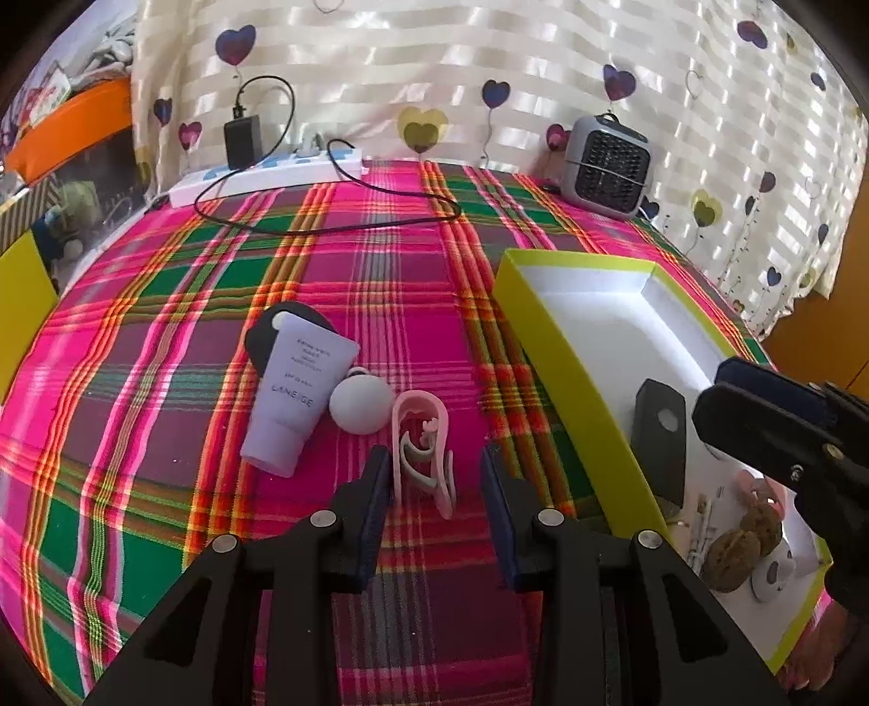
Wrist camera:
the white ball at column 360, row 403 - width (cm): 2.3
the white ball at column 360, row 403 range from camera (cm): 12.1
